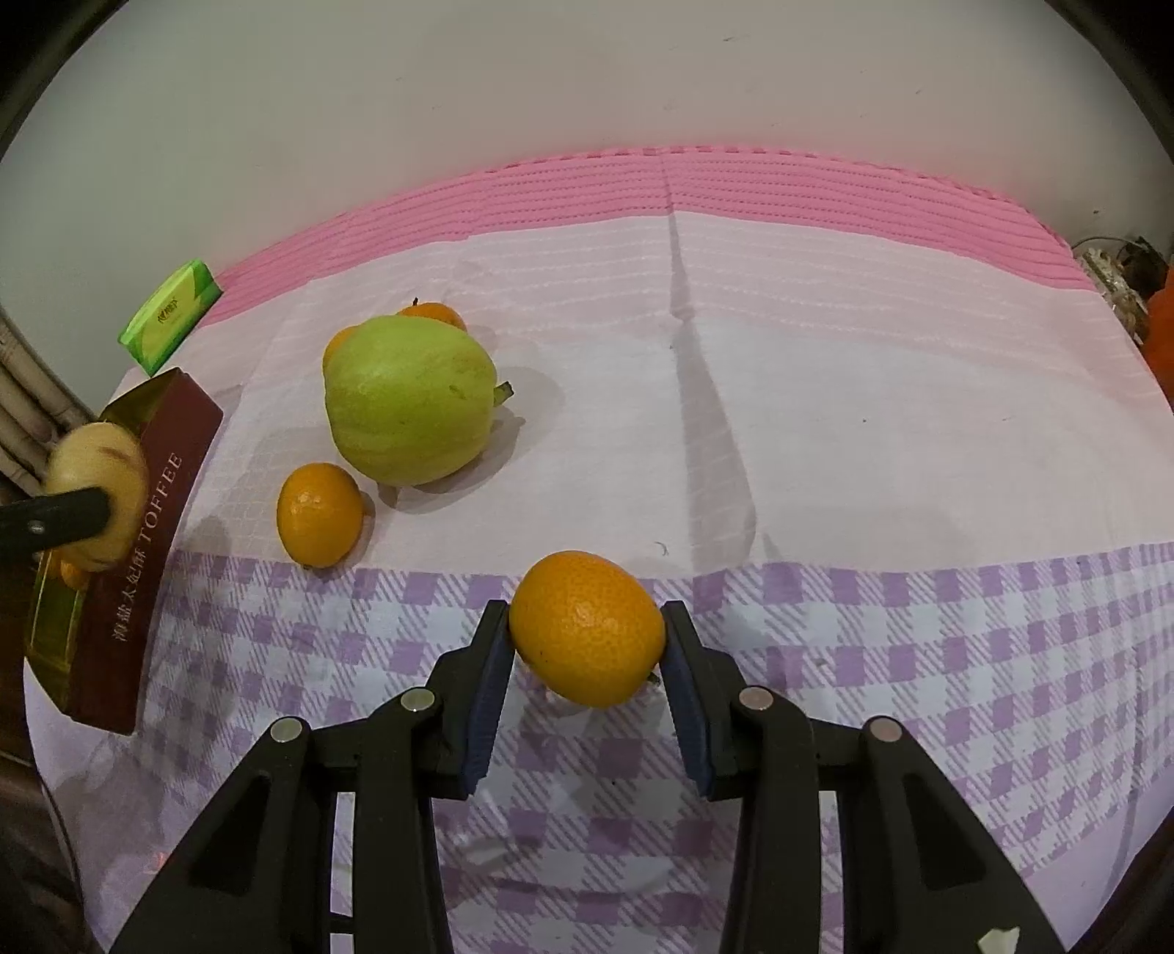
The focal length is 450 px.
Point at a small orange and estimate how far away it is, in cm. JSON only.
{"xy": [588, 628], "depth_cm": 9.4}
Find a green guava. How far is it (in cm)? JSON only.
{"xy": [409, 401], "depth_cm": 13.1}
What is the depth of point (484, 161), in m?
0.334
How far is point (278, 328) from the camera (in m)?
0.269
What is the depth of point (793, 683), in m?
0.108
